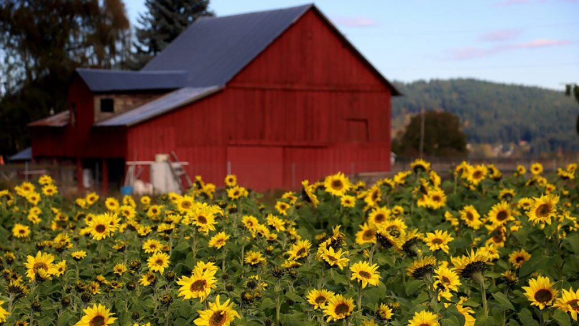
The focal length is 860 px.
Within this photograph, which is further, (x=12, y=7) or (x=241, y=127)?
(x=12, y=7)

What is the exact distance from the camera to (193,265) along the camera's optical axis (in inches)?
242

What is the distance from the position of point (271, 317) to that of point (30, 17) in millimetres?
48790

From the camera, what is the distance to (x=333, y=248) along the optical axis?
5168 millimetres

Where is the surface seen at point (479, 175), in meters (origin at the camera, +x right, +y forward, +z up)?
(2.18, 9.86, -0.15)

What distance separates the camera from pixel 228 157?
32.6 meters

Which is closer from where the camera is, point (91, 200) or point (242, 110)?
point (91, 200)

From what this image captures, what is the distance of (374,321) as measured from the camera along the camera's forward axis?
4660 mm

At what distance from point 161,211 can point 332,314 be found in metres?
3.95

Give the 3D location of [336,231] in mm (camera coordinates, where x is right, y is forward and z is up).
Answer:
(281, 5121, -409)

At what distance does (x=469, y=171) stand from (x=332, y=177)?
222cm

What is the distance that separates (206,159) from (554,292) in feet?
90.7

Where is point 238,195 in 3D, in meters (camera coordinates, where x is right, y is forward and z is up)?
(-0.50, 8.48, -0.32)

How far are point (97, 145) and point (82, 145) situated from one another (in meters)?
1.77

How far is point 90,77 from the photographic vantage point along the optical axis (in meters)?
34.8

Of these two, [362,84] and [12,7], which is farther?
[12,7]

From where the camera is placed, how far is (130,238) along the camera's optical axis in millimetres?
6984

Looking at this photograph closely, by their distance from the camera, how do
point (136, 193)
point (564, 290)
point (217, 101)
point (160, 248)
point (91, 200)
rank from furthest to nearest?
point (217, 101) > point (136, 193) > point (91, 200) > point (160, 248) > point (564, 290)

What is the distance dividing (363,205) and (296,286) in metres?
3.16

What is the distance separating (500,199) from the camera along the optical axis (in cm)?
926

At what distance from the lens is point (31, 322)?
5031 millimetres

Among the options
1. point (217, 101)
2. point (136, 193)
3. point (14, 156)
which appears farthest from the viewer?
point (14, 156)

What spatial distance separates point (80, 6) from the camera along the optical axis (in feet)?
169
